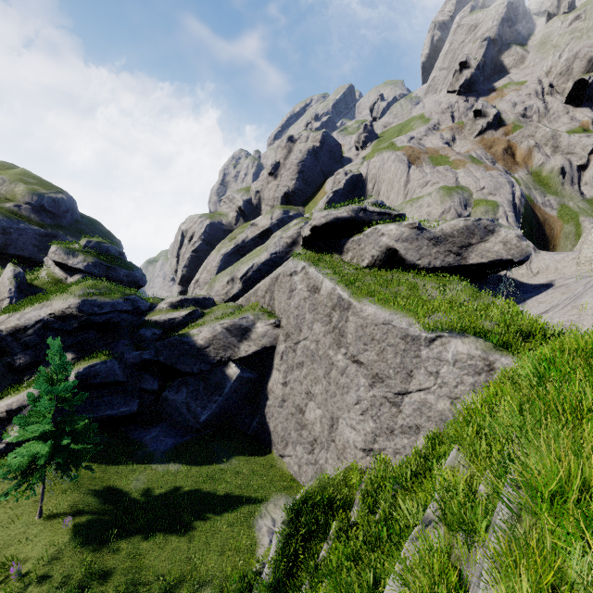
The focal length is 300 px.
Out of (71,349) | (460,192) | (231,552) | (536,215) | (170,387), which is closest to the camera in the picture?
(231,552)

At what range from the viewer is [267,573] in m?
12.7

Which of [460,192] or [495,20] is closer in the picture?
[460,192]

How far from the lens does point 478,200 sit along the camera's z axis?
37.9 m

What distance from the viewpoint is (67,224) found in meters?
49.5

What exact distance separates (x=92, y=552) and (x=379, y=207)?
3194 cm

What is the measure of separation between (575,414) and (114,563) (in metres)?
21.7

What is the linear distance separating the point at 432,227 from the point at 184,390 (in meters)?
27.3

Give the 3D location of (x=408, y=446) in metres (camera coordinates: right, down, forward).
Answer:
(6.00, 8.04, 15.92)

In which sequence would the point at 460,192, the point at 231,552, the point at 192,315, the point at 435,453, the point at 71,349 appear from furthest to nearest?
the point at 460,192, the point at 192,315, the point at 71,349, the point at 231,552, the point at 435,453

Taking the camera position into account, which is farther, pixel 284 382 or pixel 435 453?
pixel 284 382

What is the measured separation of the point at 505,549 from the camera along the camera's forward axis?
3.38m

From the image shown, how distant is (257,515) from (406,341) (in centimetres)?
1571

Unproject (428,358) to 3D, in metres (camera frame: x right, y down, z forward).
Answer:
(6.79, 3.17, 15.24)

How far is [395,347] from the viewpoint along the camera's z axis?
16.9 metres

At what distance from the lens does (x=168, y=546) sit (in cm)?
1720

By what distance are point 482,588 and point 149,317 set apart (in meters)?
32.5

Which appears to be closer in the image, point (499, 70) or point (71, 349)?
point (71, 349)

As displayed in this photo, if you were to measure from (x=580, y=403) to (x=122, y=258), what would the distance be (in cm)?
4170

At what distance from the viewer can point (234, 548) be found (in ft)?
57.6

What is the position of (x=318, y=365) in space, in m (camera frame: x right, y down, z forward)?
(1.67, 5.28, 22.69)

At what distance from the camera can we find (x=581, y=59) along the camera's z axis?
57438mm

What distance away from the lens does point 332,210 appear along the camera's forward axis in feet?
89.9
